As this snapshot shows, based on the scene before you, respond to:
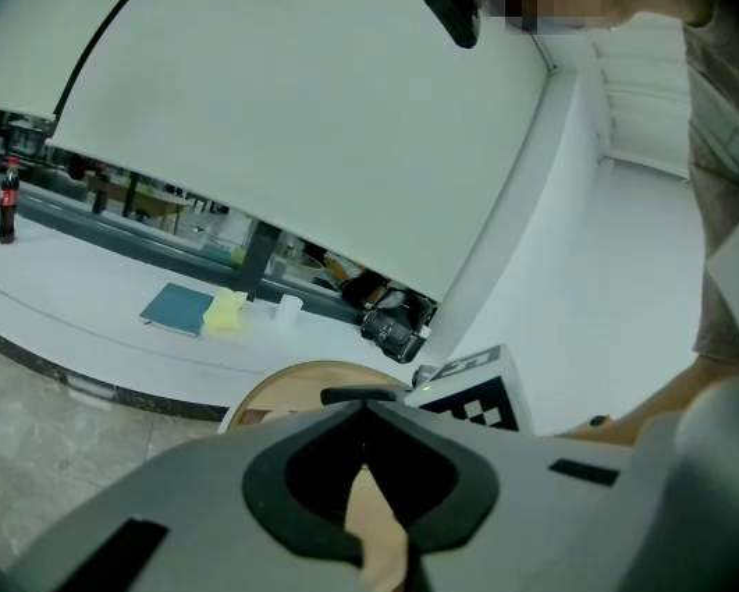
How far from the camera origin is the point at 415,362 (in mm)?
964

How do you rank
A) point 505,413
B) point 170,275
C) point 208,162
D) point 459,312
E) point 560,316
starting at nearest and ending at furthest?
point 505,413, point 208,162, point 170,275, point 459,312, point 560,316

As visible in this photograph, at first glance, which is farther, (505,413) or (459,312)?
(459,312)

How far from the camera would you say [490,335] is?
3.656ft

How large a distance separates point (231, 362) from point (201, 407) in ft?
0.751

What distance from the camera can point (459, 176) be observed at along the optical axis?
80.3cm

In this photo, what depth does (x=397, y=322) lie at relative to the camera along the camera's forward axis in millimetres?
875

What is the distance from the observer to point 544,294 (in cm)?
131.6

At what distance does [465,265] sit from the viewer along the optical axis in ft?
3.508

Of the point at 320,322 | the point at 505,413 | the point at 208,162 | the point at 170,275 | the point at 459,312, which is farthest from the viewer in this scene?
the point at 459,312

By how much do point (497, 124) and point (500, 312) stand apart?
3.175ft

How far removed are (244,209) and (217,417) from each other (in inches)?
26.32

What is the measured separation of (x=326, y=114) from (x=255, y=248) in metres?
0.467

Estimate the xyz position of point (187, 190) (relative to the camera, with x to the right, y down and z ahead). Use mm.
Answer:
(-486, -289, 423)

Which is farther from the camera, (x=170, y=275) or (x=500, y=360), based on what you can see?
(x=170, y=275)

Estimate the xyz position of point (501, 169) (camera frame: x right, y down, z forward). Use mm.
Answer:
(684, -656, 900)

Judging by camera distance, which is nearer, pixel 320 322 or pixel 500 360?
pixel 500 360

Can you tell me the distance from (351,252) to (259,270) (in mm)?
323

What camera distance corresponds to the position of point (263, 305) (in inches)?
28.06

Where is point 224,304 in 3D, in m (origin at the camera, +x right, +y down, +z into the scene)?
(-0.385, 0.021, 0.494)

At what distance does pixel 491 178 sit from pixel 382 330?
3.015 feet

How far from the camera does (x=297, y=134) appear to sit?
1.623 feet

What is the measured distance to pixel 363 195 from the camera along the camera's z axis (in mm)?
664
